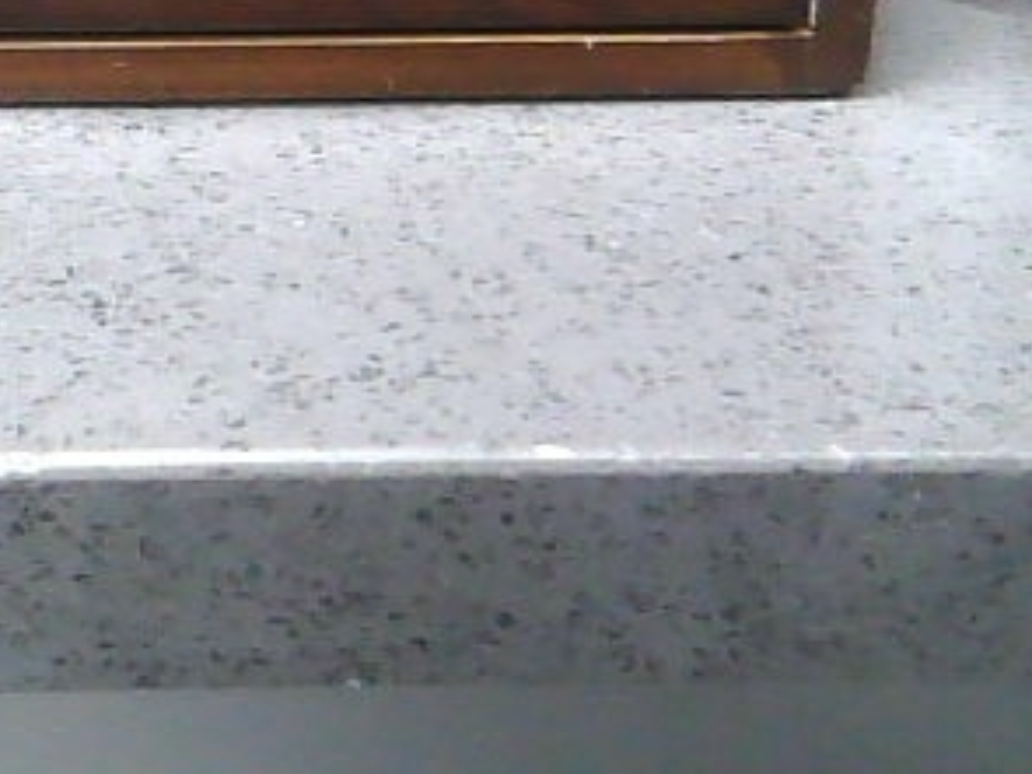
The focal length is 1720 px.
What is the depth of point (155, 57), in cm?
34.5
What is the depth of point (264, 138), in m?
0.349
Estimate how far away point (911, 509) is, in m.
0.240
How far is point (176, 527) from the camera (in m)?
0.241
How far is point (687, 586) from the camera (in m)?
0.245
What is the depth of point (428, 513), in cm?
23.9
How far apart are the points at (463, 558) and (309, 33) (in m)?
0.131
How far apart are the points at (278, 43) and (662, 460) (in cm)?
13.6
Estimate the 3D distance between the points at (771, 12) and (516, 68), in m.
0.051
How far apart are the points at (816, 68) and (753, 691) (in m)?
0.125
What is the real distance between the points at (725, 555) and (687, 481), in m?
0.014
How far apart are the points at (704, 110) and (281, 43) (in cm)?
8.5
